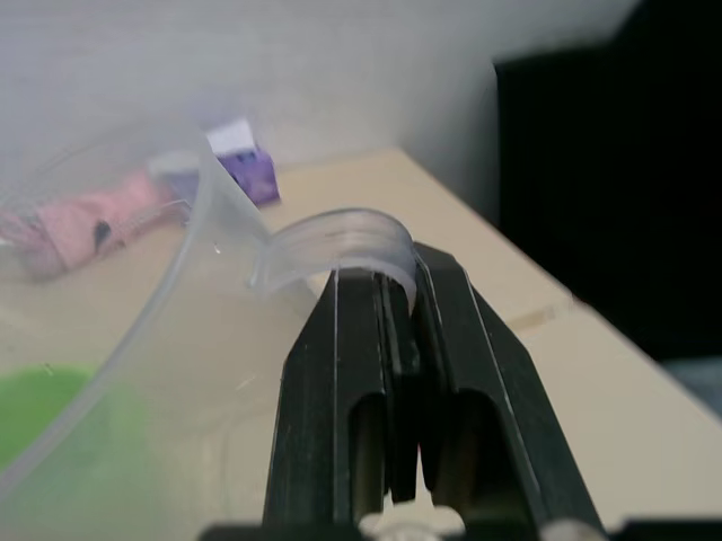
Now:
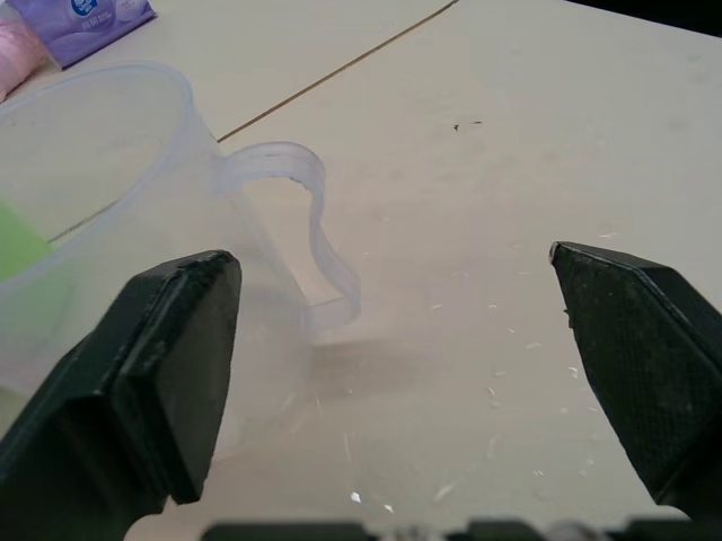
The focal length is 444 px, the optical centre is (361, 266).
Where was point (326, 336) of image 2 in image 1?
out of view
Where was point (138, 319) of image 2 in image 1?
on the gripper
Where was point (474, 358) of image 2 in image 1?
out of view
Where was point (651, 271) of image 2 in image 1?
on the gripper
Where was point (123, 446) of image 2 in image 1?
on the gripper
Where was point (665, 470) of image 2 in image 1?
on the gripper
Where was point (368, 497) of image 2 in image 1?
out of view
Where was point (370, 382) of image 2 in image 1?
out of view
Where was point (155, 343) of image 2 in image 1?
on the gripper
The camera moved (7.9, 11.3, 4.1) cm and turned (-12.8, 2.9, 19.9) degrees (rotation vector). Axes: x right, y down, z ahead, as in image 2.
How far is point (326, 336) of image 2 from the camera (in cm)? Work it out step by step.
In image 1: out of view, so can't triangulate
Depth by eye ≈ 18.4 cm
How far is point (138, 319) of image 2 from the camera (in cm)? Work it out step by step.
In image 1: it moves with the camera, so can't triangulate
Depth by eye ≈ 6.3 cm
